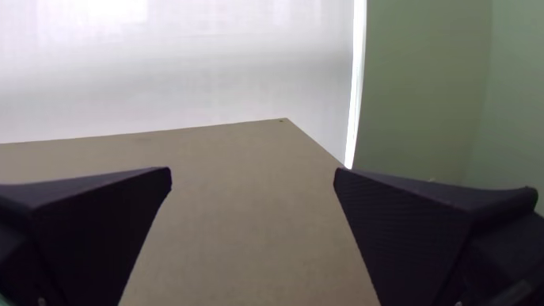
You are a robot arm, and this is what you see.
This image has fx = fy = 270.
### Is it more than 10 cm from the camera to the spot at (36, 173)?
yep

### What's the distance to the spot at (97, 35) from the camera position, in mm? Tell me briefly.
The estimated depth of the spot at (97, 35) from the camera is 455 mm.

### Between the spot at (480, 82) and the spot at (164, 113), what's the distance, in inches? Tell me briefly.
The distance of the spot at (480, 82) from the spot at (164, 113) is about 36.3 in.

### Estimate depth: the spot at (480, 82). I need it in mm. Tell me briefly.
The camera is separated from the spot at (480, 82) by 655 mm.

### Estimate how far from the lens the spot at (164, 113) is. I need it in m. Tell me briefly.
Measured from the camera, the spot at (164, 113) is 0.585 m away.

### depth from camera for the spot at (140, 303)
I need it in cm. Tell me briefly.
Measured from the camera, the spot at (140, 303) is 19.1 cm away.

